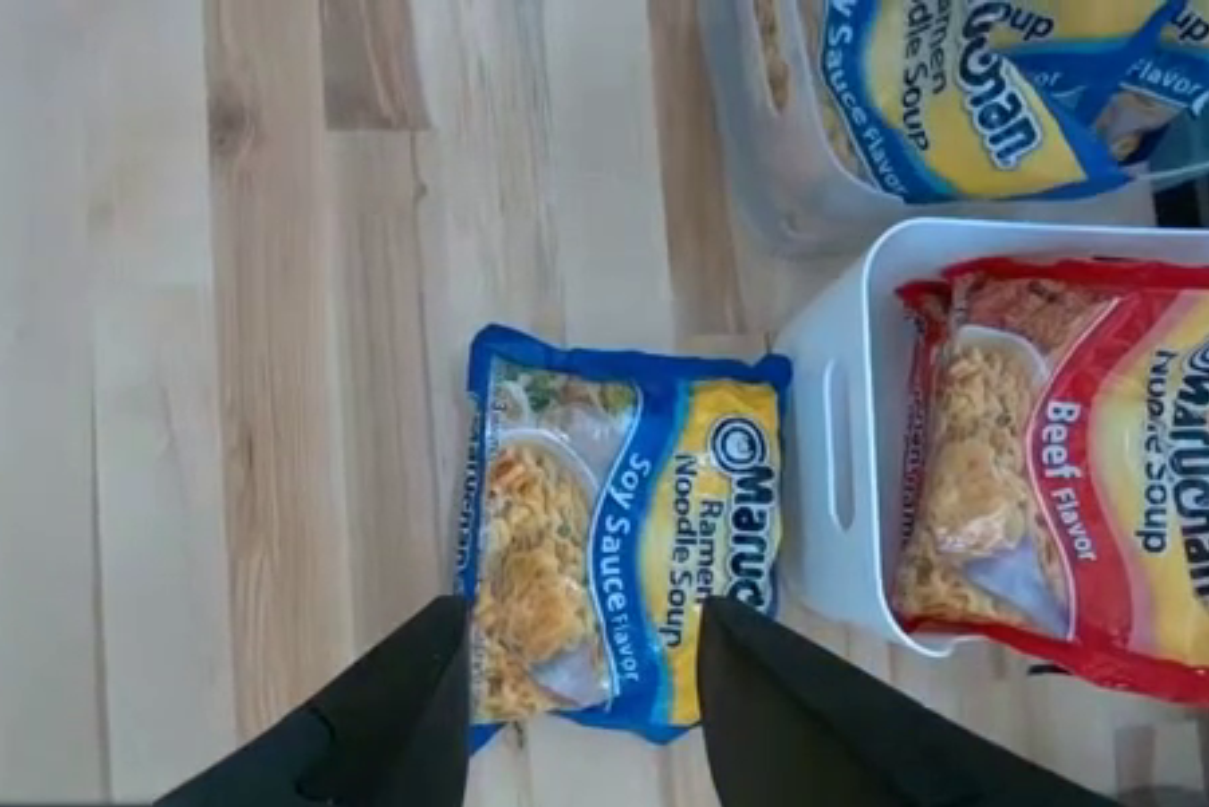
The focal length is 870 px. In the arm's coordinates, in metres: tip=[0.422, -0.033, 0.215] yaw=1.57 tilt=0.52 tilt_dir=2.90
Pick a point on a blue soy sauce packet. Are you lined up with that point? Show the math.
Blue soy sauce packet: pixel (617, 561)
Going straight down, the gripper lands at: (453, 625)
Gap right in the picture ≈ 0.054 m
Gap up in the picture ≈ 0.023 m
Picture right, in the arm's axes = (cos(yaw), sin(yaw)) = (cos(1.57), sin(1.57)) = (0.001, 1.000)
Picture up, in the arm's axes = (-sin(yaw), cos(yaw)) = (-1.000, 0.001)
Move = gap right * picture right + gap up * picture up = 0.054 * (0.001, 1.000) + 0.023 * (-1.000, 0.001) = (-0.023, 0.054) m
Target = tip + move = (0.422, -0.033) + (-0.023, 0.054) = (0.399, 0.021) m
Length of the move = sqrt((-0.023)^2 + 0.054^2) = 0.059 m
Lined up (within 0.02 m)? 0.059 >= 0.02, so no
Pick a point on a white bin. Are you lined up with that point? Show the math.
White bin: pixel (851, 403)
Going straight down, the gripper lands at: (453, 625)
Gap right in the picture ≈ 0.122 m
Gap up in the picture ≈ 0.071 m
Picture right, in the arm's axes = (cos(yaw), sin(yaw)) = (cos(1.57), sin(1.57)) = (0.001, 1.000)
Picture up, in the arm's axes = (-sin(yaw), cos(yaw)) = (-1.000, 0.001)
Move = gap right * picture right + gap up * picture up = 0.122 * (0.001, 1.000) + 0.071 * (-1.000, 0.001) = (-0.071, 0.122) m
Target = tip + move = (0.422, -0.033) + (-0.071, 0.122) = (0.351, 0.089) m
Length of the move = sqrt((-0.071)^2 + 0.122^2) = 0.141 m
Lined up (within 0.02 m)? 0.141 >= 0.02, so no
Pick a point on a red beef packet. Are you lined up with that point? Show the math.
Red beef packet: pixel (1100, 497)
Going straight down, the gripper lands at: (453, 625)
Gap right in the picture ≈ 0.196 m
Gap up in the picture ≈ 0.040 m
Picture right, in the arm's axes = (cos(yaw), sin(yaw)) = (cos(1.57), sin(1.57)) = (0.001, 1.000)
Picture up, in the arm's axes = (-sin(yaw), cos(yaw)) = (-1.000, 0.001)
Move = gap right * picture right + gap up * picture up = 0.196 * (0.001, 1.000) + 0.040 * (-1.000, 0.001) = (-0.040, 0.196) m
Target = tip + move = (0.422, -0.033) + (-0.040, 0.196) = (0.382, 0.163) m
Length of the move = sqrt((-0.040)^2 + 0.196^2) = 0.200 m
Lined up (within 0.02 m)? 0.200 >= 0.02, so no
